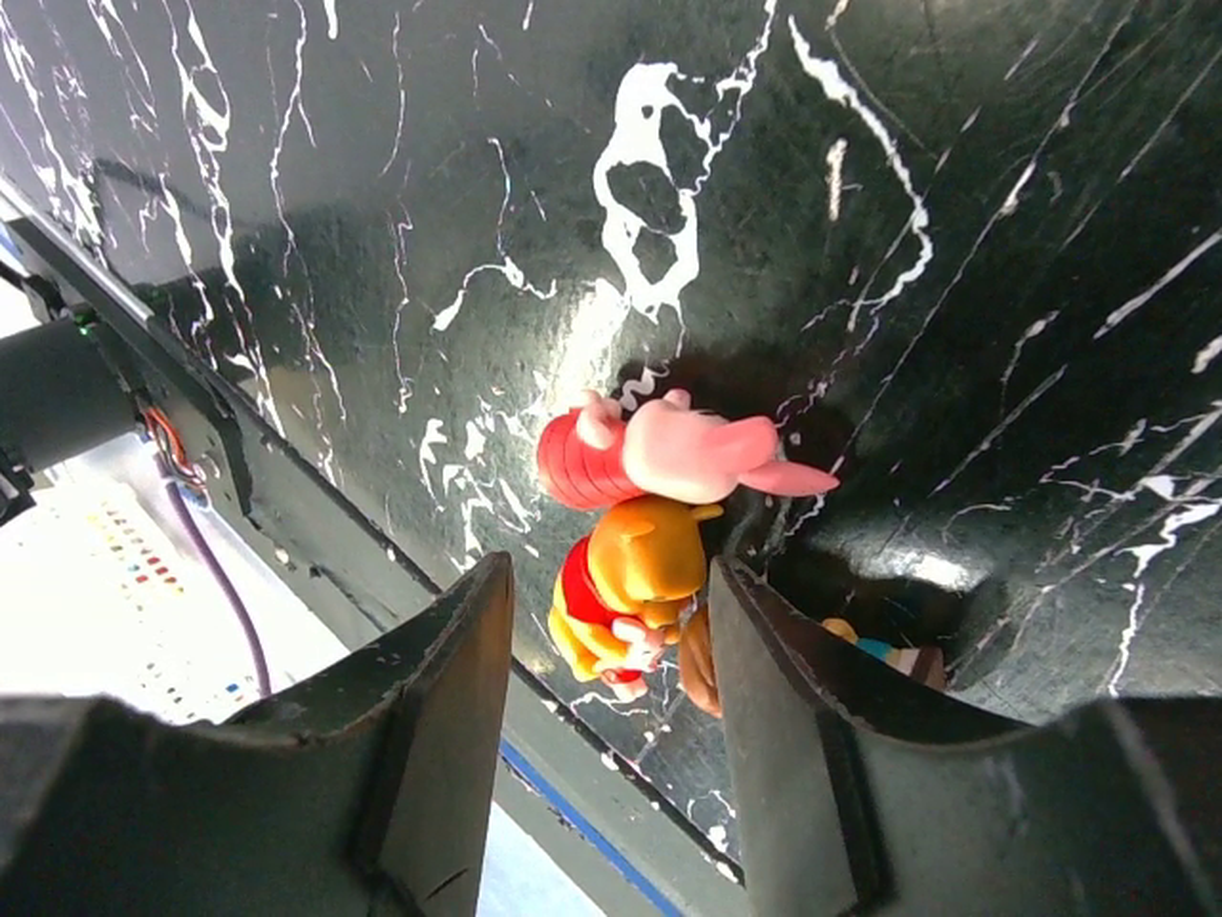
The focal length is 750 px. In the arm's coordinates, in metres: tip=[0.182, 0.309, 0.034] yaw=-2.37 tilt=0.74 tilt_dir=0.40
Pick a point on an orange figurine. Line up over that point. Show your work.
Orange figurine: at (631, 577)
Going straight down, the gripper lands at: (618, 556)
Gap right in the image ≈ 0.004 m
Gap up in the image ≈ -0.003 m
Image right, in the arm's axes = (cos(yaw), sin(yaw)) = (cos(-2.37), sin(-2.37)) = (-0.717, -0.697)
Image up, in the arm's axes = (-sin(yaw), cos(yaw)) = (0.697, -0.717)
Move = gap right × image right + gap up × image up = 0.004 × (-0.717, -0.697) + (-0.003) × (0.697, -0.717) = (-0.005, -0.001) m
New position = tip + move = (0.182, 0.309) + (-0.005, -0.001) = (0.177, 0.308) m
Distance to move = √((-0.005)² + (-0.001)²) = 0.005 m
Lined up already (within 0.02 m)? 0.005 < 0.02, so yes
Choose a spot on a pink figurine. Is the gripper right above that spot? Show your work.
Pink figurine: at (680, 453)
Going straight down, the gripper lands at: (618, 556)
Gap right in the image ≈ 0.011 m
Gap up in the image ≈ 0.027 m
Image right, in the arm's axes = (cos(yaw), sin(yaw)) = (cos(-2.37), sin(-2.37)) = (-0.717, -0.697)
Image up, in the arm's axes = (-sin(yaw), cos(yaw)) = (0.697, -0.717)
Move = gap right × image right + gap up × image up = 0.011 × (-0.717, -0.697) + 0.027 × (0.697, -0.717) = (0.011, -0.027) m
New position = tip + move = (0.182, 0.309) + (0.011, -0.027) = (0.193, 0.282) m
Distance to move = √(0.011² + (-0.027)²) = 0.029 m
Lined up (within 0.02 m)? 0.029 ≥ 0.02, so no
